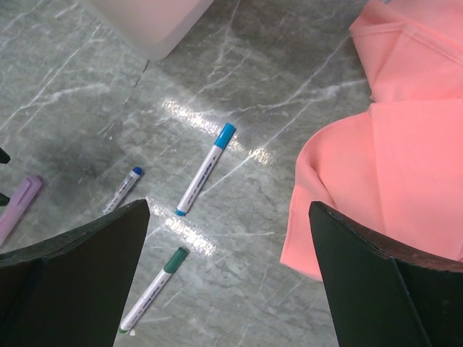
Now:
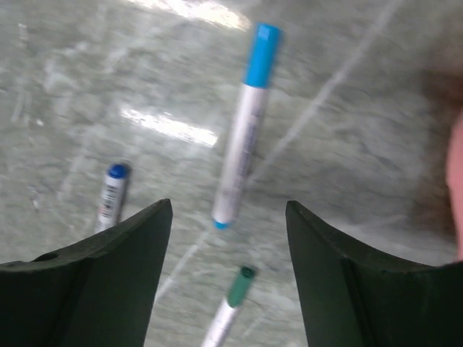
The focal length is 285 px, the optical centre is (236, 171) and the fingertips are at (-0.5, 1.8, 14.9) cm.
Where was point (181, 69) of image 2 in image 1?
[189, 132]
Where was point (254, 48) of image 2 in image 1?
[222, 131]
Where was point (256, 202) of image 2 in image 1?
[201, 206]
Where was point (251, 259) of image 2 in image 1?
[187, 244]
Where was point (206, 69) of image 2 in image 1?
[200, 135]
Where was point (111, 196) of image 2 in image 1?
[128, 182]
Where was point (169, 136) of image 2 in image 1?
[171, 161]
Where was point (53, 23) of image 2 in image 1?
[142, 99]
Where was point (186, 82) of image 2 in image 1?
[189, 138]
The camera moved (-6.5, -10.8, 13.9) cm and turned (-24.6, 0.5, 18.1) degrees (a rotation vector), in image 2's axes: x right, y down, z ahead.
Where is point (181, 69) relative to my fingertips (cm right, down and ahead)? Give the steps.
Same point in image 1: (189, 132)
Lens distortion: small
With the camera's turn undone = (189, 132) rotated by (24.6, -0.5, -18.1) degrees = (146, 14)
Parallax in y = 14 - 69 = -55 px
Pixels from centre = 14 - 171 = -157 px
Depth = (focal length * move down - pixels from centre * move ahead) / parallax = (285 * (-10.8) - (-157) * 13.9) / (-55) = (-3078 - (-2182.3)) / (-55) = -895.7 / (-55) = 16.3 cm
Right of the camera = (x - centre x) * depth / focal length = (181 - 236) * 16.3 / 285 = -3.1 cm
Down from the camera = (y - centre y) * depth / focal length = (69 - 171) * 16.3 / 285 = -5.8 cm
From the fingertips = (right, down, depth) - fingertips = (-3.1, -5.8, 16.3) - (-0.5, 1.8, 14.9) = (-2.6, -7.6, 1.4) cm
Is that point where the fingertips would close? no
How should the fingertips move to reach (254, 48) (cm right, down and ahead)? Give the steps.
Same point in image 1: (222, 131)
Lens distortion: small
With the camera's turn undone = (222, 131) rotated by (24.6, -0.5, -18.1) degrees = (182, 0)
Parallax in x = 182 - 254 = -72 px
Pixels from centre = 182 - 236 = -54 px
Depth = (focal length * move right - pixels from centre * move ahead) / parallax = (285 * (-6.5) - (-54) * 13.9) / (-72) = (-1852.5 - (-750.6)) / (-72) = -1101.9 / (-72) = 15.3 cm
Right of the camera = (x - centre x) * depth / focal length = (254 - 236) * 15.3 / 285 = 1.0 cm
Down from the camera = (y - centre y) * depth / focal length = (48 - 171) * 15.3 / 285 = -6.6 cm
From the fingertips = (right, down, depth) - fingertips = (1.0, -6.6, 15.3) - (-0.5, 1.8, 14.9) = (1.5, -8.4, 0.4) cm
Is that point where the fingertips would close? no
